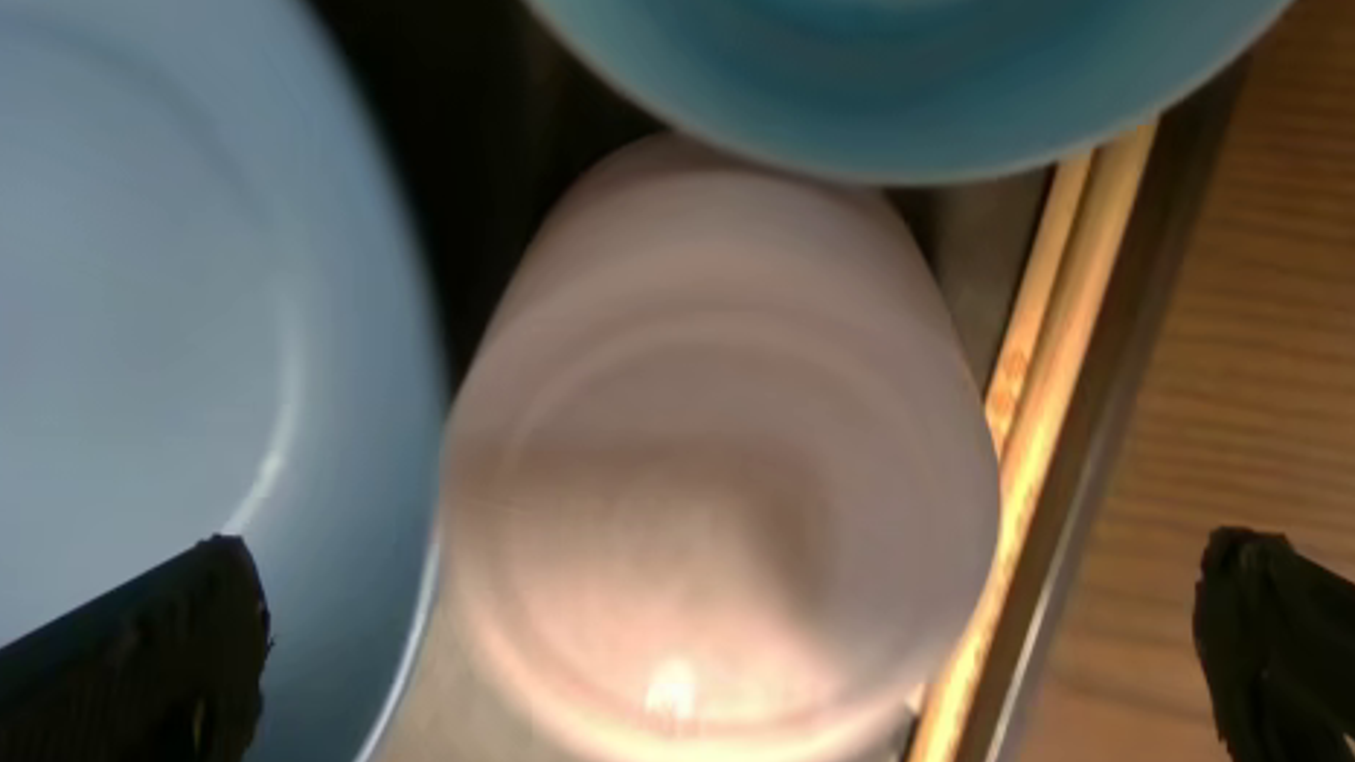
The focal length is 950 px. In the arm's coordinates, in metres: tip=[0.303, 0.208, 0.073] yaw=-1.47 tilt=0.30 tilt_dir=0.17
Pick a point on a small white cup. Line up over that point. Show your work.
Small white cup: pixel (719, 452)
Where the gripper would land: (707, 614)
Gap right in the picture ≈ 0.001 m
Gap up in the picture ≈ 0.018 m
Picture right, in the arm's axes = (cos(yaw), sin(yaw)) = (cos(-1.47), sin(-1.47)) = (0.101, -0.995)
Picture up, in the arm's axes = (-sin(yaw), cos(yaw)) = (0.995, 0.101)
Move = gap right × picture right + gap up × picture up = 0.001 × (0.101, -0.995) + 0.018 × (0.995, 0.101) = (0.018, 0.001) m
New position = tip + move = (0.303, 0.208) + (0.018, 0.001) = (0.321, 0.209) m
Distance to move = √(0.018² + 0.001²) = 0.018 m
Lined up already (within 0.02 m)? 0.018 < 0.02, so yes
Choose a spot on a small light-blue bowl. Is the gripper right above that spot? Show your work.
Small light-blue bowl: pixel (908, 97)
Where the gripper would land: (707, 614)
Gap right in the picture ≈ 0.029 m
Gap up in the picture ≈ 0.054 m
Picture right, in the arm's axes = (cos(yaw), sin(yaw)) = (cos(-1.47), sin(-1.47)) = (0.101, -0.995)
Picture up, in the arm's axes = (-sin(yaw), cos(yaw)) = (0.995, 0.101)
Move = gap right × picture right + gap up × picture up = 0.029 × (0.101, -0.995) + 0.054 × (0.995, 0.101) = (0.057, -0.023) m
New position = tip + move = (0.303, 0.208) + (0.057, -0.023) = (0.360, 0.185) m
Distance to move = √(0.057² + (-0.023)²) = 0.061 m
Lined up (within 0.02 m)? 0.061 ≥ 0.02, so no
